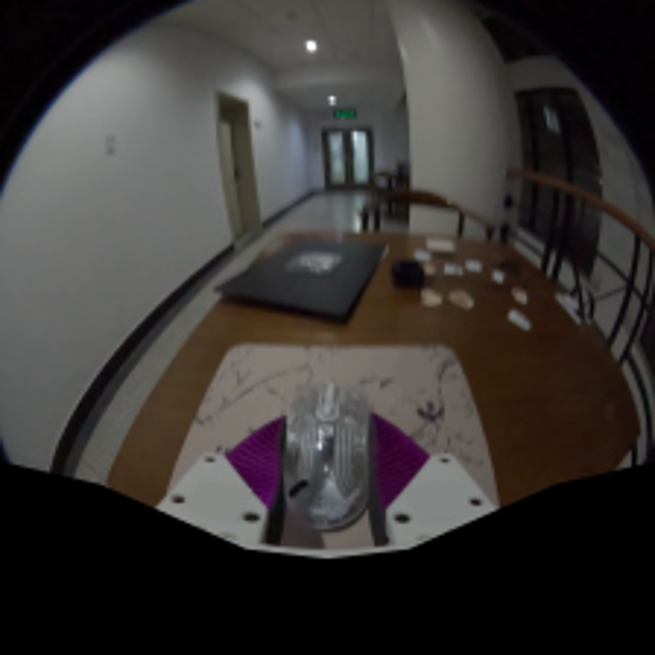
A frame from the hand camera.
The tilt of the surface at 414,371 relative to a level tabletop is 0 deg.
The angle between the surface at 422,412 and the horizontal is 0 deg.
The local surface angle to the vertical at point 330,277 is 88 deg.
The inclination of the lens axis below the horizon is 37 deg.
